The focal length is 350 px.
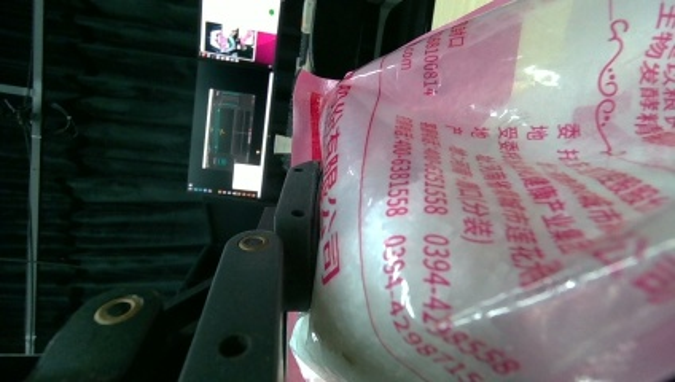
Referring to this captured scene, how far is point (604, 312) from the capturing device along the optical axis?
6.5cm

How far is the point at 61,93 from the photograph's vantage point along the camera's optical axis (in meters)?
2.00

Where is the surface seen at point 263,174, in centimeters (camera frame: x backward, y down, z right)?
(-183.2, -9.0, -39.2)

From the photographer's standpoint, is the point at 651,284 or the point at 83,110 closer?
the point at 651,284

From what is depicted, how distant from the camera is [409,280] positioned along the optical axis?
2.79 inches

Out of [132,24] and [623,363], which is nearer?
[623,363]

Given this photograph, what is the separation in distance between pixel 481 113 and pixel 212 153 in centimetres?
181.2

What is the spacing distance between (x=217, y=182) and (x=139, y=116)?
710 millimetres

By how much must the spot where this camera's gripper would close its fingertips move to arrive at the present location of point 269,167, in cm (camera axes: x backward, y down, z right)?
(-171.5, -13.1, -36.7)

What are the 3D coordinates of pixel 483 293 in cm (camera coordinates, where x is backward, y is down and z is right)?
(-6.8, 2.0, 2.9)

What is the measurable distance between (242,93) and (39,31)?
1268 millimetres

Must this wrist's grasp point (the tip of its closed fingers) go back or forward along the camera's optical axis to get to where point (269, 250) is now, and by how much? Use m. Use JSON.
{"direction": "back", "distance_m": 0.037}

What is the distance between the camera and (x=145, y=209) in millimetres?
2102

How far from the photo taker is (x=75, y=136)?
6.667ft

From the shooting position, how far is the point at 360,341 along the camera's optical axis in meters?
0.07

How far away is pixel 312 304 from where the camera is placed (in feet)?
0.27

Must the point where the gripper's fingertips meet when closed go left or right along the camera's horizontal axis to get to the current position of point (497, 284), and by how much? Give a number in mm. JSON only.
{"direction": "right", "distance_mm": 22}

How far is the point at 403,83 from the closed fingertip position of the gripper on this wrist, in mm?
72

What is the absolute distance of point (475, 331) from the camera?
65 millimetres

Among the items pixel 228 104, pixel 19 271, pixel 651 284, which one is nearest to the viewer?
pixel 651 284

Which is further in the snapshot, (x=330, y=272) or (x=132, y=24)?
(x=132, y=24)

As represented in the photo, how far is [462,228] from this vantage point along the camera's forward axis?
7.6 cm

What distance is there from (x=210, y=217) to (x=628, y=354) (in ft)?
6.46

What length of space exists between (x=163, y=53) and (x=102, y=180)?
33.21 inches

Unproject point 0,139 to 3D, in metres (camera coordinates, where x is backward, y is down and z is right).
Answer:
(-2.003, -0.303, -1.963)

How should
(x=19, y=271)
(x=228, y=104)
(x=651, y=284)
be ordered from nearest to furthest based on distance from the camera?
(x=651, y=284), (x=228, y=104), (x=19, y=271)
